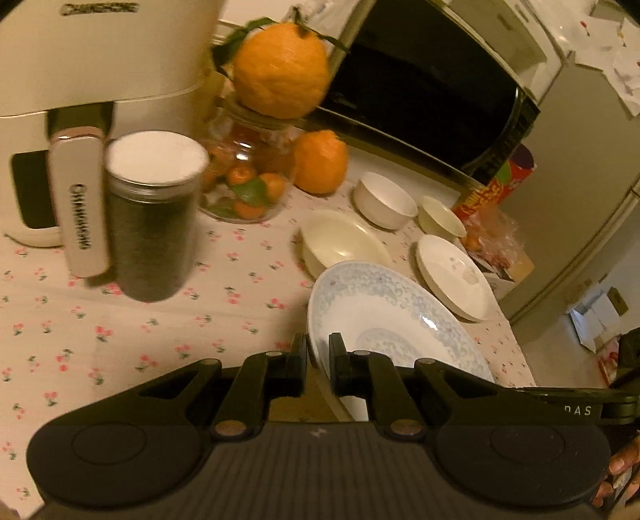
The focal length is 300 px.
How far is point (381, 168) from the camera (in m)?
0.53
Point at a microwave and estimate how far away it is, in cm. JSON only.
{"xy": [419, 87], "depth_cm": 36.8}
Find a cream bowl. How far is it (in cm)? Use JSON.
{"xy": [370, 199], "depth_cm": 41.5}
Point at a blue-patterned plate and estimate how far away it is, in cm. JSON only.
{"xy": [383, 313], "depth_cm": 21.5}
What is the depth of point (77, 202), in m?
0.13
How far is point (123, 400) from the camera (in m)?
0.06
